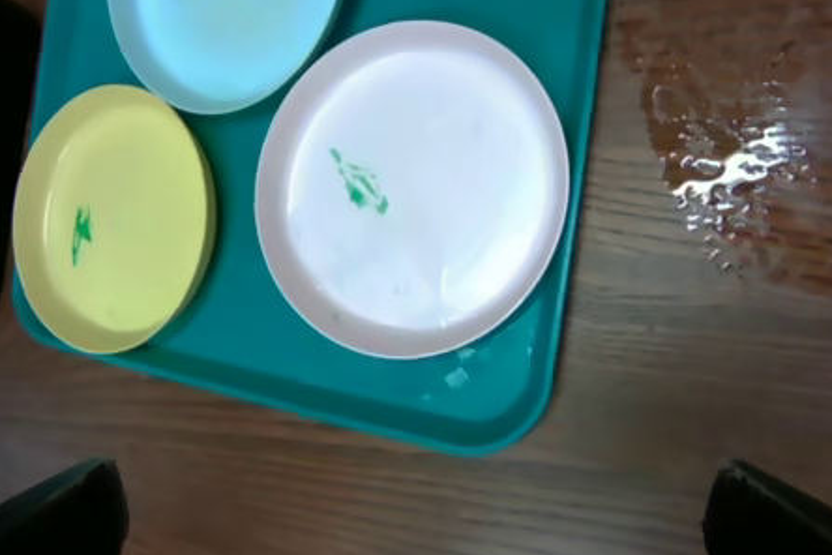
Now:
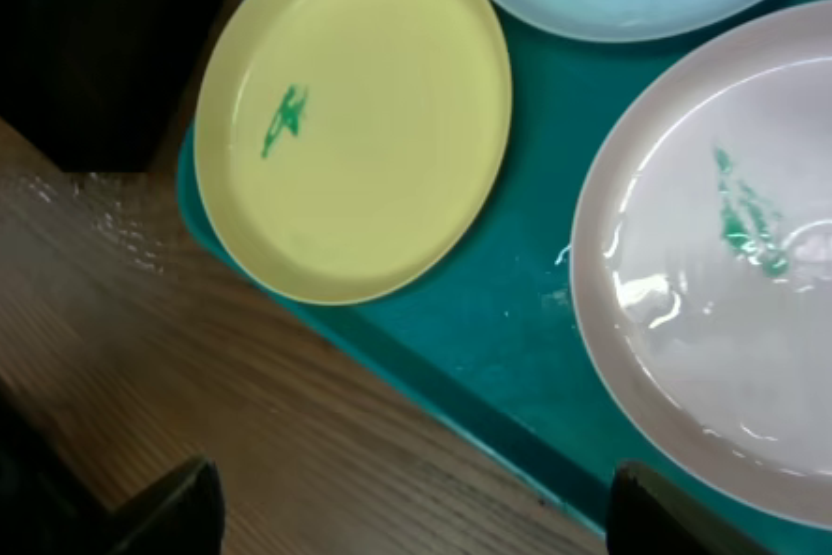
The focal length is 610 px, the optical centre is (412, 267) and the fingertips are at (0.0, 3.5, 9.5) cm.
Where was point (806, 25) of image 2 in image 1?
[342, 55]
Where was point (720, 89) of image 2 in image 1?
[319, 110]
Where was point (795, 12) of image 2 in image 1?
[335, 51]
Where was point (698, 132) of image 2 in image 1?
[317, 142]
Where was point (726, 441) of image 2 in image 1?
[398, 327]
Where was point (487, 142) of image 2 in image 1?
[201, 199]
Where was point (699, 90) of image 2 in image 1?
[308, 116]
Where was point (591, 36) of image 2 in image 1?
[239, 106]
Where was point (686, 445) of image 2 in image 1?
[380, 340]
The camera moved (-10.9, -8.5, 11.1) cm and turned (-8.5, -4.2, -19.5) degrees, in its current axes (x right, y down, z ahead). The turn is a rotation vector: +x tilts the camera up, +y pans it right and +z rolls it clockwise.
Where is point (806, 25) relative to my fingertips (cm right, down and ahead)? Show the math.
Same point in image 1: (342, 55)
Lens distortion: small
Corrected for the turn = (342, 55) rotated by (8.5, 4.2, 19.5) degrees = (479, -55)
Disparity in x = 479 − 806 = -327 px
Pixels from centre = 479 − 412 = 67 px
Depth = (focal length × move right − pixels from centre × move ahead) / disparity = (610 × (-10.9) − 67 × 11.1) / (-327) = (-6649 − 743.7) / (-327) = -7392.7 / (-327) = 22.6 cm
Right of the camera ≈ 14.8 cm
Down from the camera ≈ -9.1 cm
From the fingertips = (right, down, depth) − fingertips = (14.8, -9.1, 22.6) − (0.0, 3.5, 9.5) = (14.8, -12.6, 13.1) cm
Between the fingers? no
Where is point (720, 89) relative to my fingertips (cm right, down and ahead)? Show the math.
Same point in image 1: (319, 110)
Lens distortion: small
Corrected for the turn = (319, 110) rotated by (8.5, 4.2, 19.5) degrees = (436, -4)
Disparity in x = 436 − 720 = -284 px
Pixels from centre = 436 − 412 = 24 px
Depth = (focal length × move right − pixels from centre × move ahead) / disparity = (610 × (-10.9) − 24 × 11.1) / (-284) = (-6649 − 266.4) / (-284) = -6915.4 / (-284) = 24.3 cm
Right of the camera = (x − centre x) × depth / focal length = (720 − 412) × 24.3 / 610 = 12.3 cm
Down from the camera = (y − centre y) × depth / focal length = (89 − 267) × 24.3 / 610 = -7.1 cm
From the fingertips = (right, down, depth) − fingertips = (12.3, -7.1, 24.3) − (0.0, 3.5, 9.5) = (12.3, -10.6, 14.8) cm
Between the fingers? no
